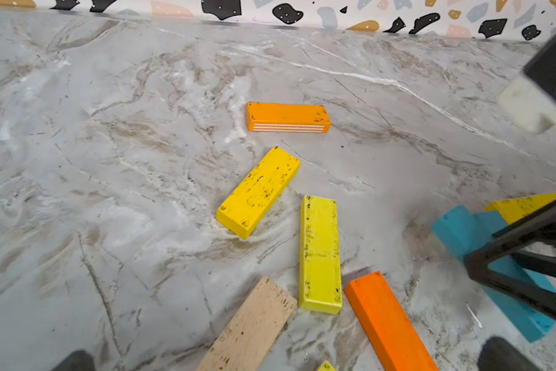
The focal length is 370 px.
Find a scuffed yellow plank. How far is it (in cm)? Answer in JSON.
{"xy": [321, 266], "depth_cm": 27.5}
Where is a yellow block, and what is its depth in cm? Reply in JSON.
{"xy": [242, 211], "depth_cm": 29.0}
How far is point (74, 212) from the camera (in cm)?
27.7
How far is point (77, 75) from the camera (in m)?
0.370
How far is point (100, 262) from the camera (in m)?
0.257
